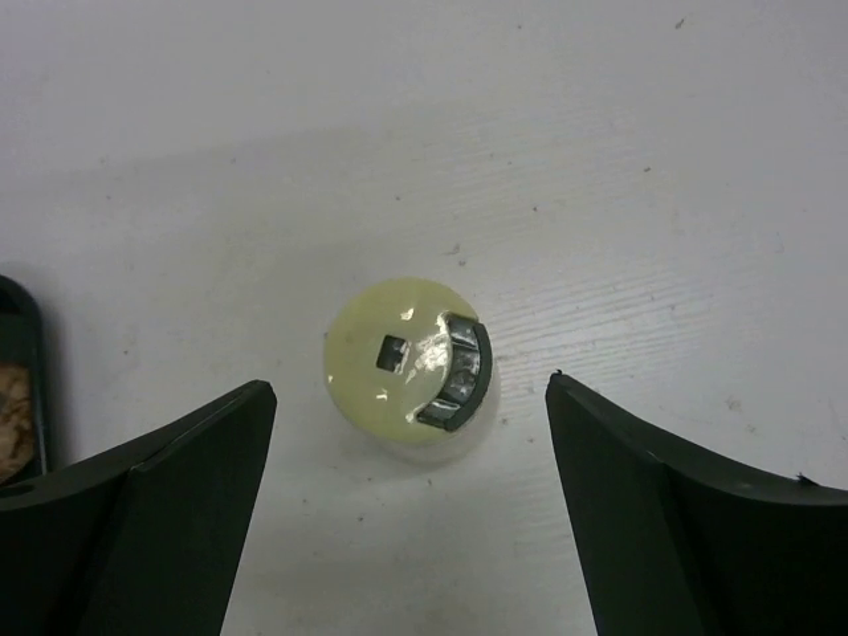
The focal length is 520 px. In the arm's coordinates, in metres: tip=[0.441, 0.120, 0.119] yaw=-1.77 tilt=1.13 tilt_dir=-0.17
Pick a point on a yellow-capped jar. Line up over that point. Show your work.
Yellow-capped jar: at (398, 361)
Where the gripper would land: (408, 390)
Error right in the picture ≈ -0.002 m
Error up in the picture ≈ 0.007 m
Picture right, in the arm's axes = (cos(yaw), sin(yaw)) = (cos(-1.77), sin(-1.77)) = (-0.198, -0.980)
Picture up, in the arm's axes = (-sin(yaw), cos(yaw)) = (0.980, -0.198)
Move = error right · picture right + error up · picture up = -0.002 · (-0.198, -0.980) + 0.007 · (0.980, -0.198) = (0.007, 0.001) m
Target = tip + move = (0.441, 0.120) + (0.007, 0.001) = (0.448, 0.121) m
Distance to move = √(0.007² + 0.001²) = 0.007 m
Lined up to begin with (within 0.02 m)? 0.007 < 0.02, so yes
